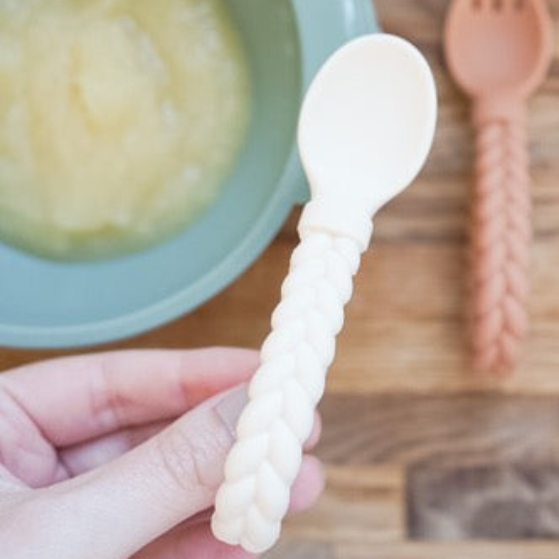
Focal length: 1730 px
Of the white silicone spoon and the terracotta silicone fork, the one with the larger depth is the terracotta silicone fork.
From one end to the other, the white silicone spoon is roughly 133 millimeters.
As the crow flies, the terracotta silicone fork at (x=502, y=162) to the white silicone spoon at (x=319, y=282) is 154 millimeters.
